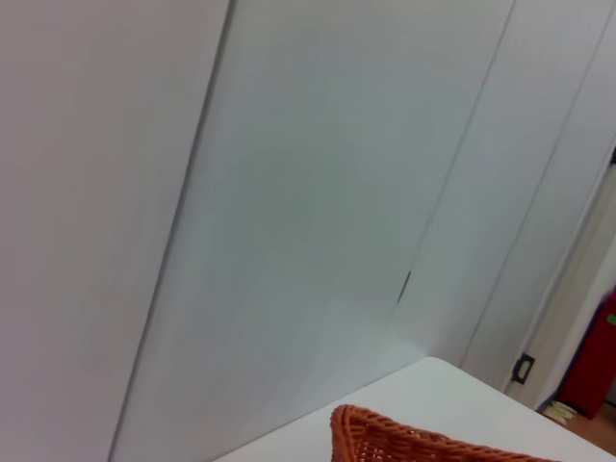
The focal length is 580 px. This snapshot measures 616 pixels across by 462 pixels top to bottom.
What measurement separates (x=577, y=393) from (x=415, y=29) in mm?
2167

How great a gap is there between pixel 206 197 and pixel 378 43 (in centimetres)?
20.3

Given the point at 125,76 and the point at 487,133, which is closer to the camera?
the point at 125,76

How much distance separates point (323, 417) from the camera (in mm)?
687

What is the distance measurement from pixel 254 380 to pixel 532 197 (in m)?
0.677

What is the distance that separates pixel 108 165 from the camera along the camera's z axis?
1.096 ft

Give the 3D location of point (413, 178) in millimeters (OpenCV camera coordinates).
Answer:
(121, -60, 636)

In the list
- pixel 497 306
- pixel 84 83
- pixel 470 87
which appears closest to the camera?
pixel 84 83

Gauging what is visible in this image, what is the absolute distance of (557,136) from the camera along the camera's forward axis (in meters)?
0.983

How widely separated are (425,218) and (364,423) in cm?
27.5

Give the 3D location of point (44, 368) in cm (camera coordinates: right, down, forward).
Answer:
(-15.5, 8.2, 35.8)

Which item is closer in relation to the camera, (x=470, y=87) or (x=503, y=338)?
(x=470, y=87)

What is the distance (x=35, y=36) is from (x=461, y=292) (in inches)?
30.62

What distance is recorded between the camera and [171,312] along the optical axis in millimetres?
425

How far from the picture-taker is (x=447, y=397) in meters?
0.832

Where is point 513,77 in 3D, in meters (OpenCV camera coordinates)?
(0.263, -0.194, 0.735)

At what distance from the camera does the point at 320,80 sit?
44.7 cm

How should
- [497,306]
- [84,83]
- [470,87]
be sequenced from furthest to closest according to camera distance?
[497,306] > [470,87] > [84,83]

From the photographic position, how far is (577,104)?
100.1cm

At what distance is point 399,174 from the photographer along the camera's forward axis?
1.995 ft

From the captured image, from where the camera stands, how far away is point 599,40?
3.099ft

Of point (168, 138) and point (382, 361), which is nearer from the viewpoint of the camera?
point (168, 138)

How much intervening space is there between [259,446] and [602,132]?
0.988 metres
